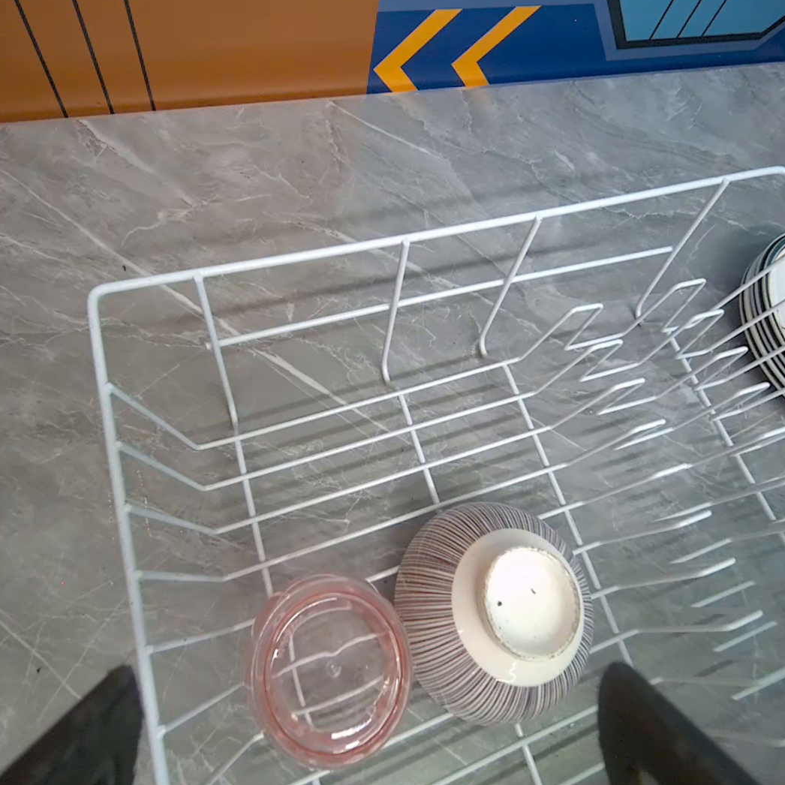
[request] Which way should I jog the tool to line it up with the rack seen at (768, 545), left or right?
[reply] right
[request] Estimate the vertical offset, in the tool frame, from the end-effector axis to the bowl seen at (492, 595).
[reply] Down: 97 millimetres.
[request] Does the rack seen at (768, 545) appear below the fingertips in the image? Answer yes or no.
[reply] No.
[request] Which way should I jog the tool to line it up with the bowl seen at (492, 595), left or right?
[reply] right
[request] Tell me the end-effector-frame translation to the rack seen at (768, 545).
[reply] Right: 291 millimetres, down: 160 millimetres and forward: 221 millimetres.
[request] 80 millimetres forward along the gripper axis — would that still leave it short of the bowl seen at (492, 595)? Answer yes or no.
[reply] Yes.
